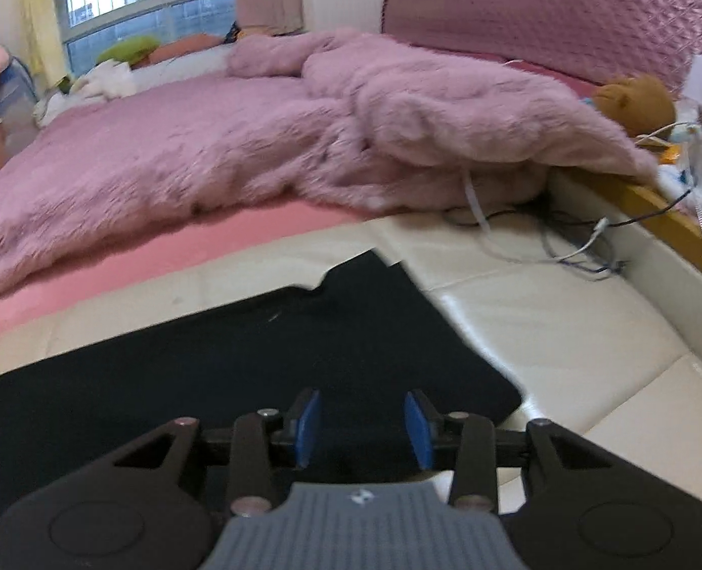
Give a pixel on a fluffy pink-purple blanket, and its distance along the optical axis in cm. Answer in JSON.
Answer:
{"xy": [217, 144], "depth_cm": 44.0}

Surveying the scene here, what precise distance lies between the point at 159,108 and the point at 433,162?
1040 mm

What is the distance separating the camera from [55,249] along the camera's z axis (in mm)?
372

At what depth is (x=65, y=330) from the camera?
32.3 cm

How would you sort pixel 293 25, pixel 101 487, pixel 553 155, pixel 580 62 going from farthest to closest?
pixel 293 25, pixel 580 62, pixel 553 155, pixel 101 487

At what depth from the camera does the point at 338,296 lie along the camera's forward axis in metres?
0.298

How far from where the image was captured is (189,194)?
432 millimetres

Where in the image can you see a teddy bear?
[631,101]

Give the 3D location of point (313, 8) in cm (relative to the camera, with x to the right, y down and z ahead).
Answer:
(-23.7, -164.8, 179.9)

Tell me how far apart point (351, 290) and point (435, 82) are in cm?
25.6

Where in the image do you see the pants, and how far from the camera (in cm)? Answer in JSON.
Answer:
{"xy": [277, 351], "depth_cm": 25.9}

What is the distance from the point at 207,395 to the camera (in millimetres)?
231

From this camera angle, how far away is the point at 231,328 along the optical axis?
0.910 ft

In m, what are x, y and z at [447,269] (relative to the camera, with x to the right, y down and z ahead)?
(0.093, -0.015, 0.355)

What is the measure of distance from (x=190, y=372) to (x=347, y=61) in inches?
19.90

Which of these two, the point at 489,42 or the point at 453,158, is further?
the point at 489,42

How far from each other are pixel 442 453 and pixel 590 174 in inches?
17.47

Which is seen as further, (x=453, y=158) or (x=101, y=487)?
(x=453, y=158)

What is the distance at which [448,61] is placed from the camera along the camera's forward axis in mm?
403

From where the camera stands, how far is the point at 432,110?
341 mm
